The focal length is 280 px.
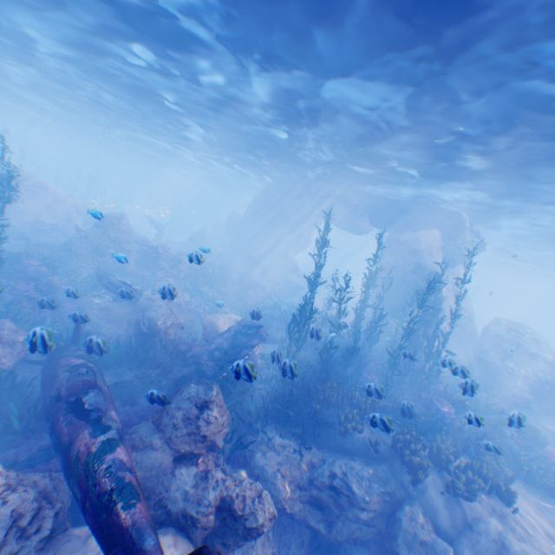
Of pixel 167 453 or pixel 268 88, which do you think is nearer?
pixel 167 453

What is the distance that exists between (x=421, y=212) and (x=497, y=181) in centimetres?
836

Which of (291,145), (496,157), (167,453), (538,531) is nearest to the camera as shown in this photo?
(167,453)

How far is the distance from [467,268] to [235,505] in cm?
1329

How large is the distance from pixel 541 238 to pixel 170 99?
98.5 ft

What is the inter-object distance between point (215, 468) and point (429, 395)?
10935 millimetres

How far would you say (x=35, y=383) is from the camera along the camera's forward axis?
334 inches

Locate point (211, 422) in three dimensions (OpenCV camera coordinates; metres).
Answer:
(-1.58, 3.45, 6.59)

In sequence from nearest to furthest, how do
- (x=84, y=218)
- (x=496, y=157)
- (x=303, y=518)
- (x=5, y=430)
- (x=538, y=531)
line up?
(x=5, y=430), (x=303, y=518), (x=538, y=531), (x=496, y=157), (x=84, y=218)

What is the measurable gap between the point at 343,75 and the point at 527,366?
71.1 feet

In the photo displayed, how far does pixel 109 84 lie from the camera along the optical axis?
59.7 ft

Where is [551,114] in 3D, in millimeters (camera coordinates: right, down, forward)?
(8827, -5274, 8953)

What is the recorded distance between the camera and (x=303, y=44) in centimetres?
926

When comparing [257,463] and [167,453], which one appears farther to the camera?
[257,463]

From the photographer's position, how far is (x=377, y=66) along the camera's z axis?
30.2ft

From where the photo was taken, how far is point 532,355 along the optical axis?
1950 centimetres

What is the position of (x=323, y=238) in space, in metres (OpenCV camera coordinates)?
(2.27, -1.92, 13.81)

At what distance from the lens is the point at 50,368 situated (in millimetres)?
7953

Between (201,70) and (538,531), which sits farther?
(201,70)

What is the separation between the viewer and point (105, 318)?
43.5ft

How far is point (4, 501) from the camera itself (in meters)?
4.41

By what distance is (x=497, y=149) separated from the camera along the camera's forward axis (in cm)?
1193

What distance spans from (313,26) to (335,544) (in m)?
16.0
